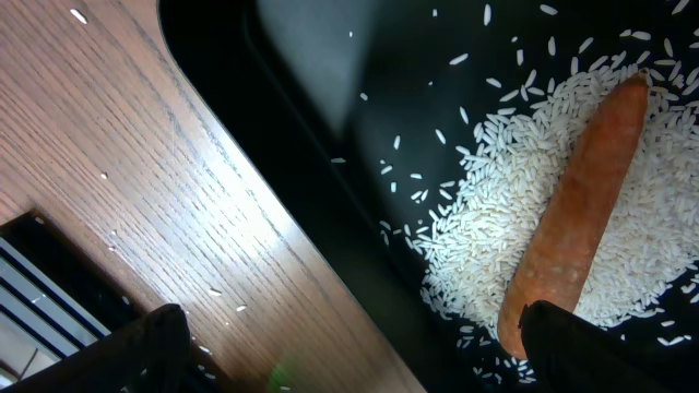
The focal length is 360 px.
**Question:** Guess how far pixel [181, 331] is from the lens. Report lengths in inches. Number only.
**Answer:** 3.7

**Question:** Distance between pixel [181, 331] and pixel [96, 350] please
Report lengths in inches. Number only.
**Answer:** 1.1

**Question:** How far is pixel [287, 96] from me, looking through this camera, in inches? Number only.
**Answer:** 5.9

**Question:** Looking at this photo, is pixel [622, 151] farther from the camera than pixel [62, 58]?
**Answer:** Nope

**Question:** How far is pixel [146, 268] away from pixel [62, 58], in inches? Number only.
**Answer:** 4.5

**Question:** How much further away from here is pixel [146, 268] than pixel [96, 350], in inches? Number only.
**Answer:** 5.5

